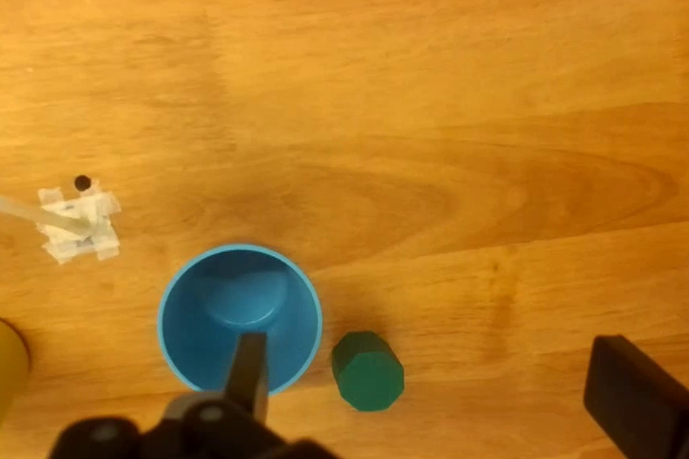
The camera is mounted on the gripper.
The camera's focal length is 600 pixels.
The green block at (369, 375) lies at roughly 34.2cm from the camera.
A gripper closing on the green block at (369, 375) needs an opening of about 4.1cm.
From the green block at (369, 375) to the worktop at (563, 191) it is 16.6cm.
